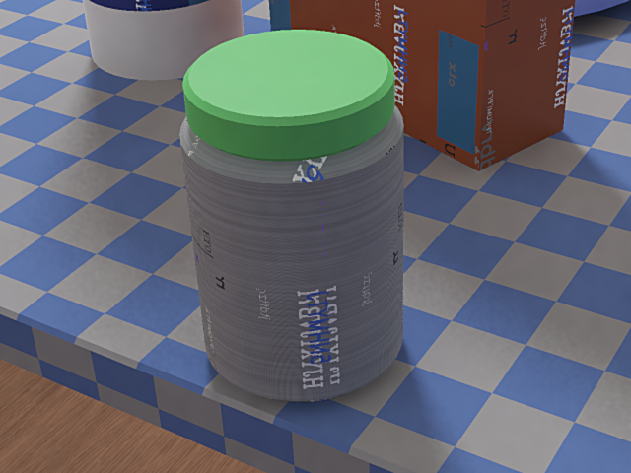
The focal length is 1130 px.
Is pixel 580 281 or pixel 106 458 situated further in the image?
pixel 106 458

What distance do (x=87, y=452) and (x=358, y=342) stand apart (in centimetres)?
128.3

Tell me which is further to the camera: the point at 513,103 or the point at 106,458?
the point at 106,458

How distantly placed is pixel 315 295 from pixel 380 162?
4.8 cm

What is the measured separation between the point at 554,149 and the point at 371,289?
198mm

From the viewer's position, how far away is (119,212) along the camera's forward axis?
505 mm

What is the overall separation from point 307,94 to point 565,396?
0.467 ft

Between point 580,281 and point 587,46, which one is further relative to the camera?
point 587,46

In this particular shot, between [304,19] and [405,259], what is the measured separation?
17.6 cm

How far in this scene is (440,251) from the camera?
18.47 inches

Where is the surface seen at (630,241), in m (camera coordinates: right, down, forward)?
(0.131, 0.002, 0.470)

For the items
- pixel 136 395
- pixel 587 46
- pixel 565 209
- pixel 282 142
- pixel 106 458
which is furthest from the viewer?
pixel 106 458

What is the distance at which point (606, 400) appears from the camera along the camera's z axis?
1.281ft

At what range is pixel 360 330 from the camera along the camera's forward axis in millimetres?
378

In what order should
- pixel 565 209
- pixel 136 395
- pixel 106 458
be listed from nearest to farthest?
pixel 136 395, pixel 565 209, pixel 106 458

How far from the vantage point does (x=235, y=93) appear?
346mm

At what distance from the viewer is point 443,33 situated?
1.652 ft

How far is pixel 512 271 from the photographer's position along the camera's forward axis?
0.456 metres

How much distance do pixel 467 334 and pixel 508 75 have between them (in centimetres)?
13.9

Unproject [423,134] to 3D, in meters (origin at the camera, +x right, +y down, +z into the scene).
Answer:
(0.052, -0.049, 0.542)

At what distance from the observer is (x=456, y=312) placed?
0.435 m

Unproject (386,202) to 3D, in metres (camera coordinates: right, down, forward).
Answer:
(0.023, -0.011, 0.361)

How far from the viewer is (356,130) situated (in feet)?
1.117
